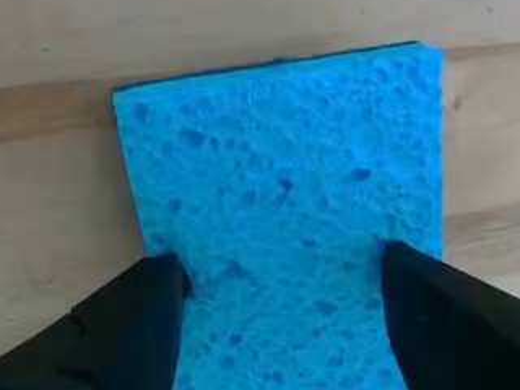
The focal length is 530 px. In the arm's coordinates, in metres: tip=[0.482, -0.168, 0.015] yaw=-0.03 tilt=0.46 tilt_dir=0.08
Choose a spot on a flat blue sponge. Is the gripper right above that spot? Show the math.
Flat blue sponge: pixel (286, 181)
Going straight down, the gripper lands at: (273, 261)
Error right in the picture ≈ -0.001 m
Error up in the picture ≈ 0.018 m
Picture right, in the arm's axes = (cos(yaw), sin(yaw)) = (cos(-0.03), sin(-0.03)) = (1.000, -0.030)
Picture up, in the arm's axes = (-sin(yaw), cos(yaw)) = (0.030, 1.000)
Move = error right × picture right + error up × picture up = -0.001 × (1.000, -0.030) + 0.018 × (0.030, 1.000) = (0.000, 0.018) m
Target = tip + move = (0.482, -0.168) + (0.000, 0.018) = (0.482, -0.150) m
Length of the move = √(0.000² + 0.018²) = 0.018 m
Lined up (within 0.02 m)? 0.018 < 0.02, so yes
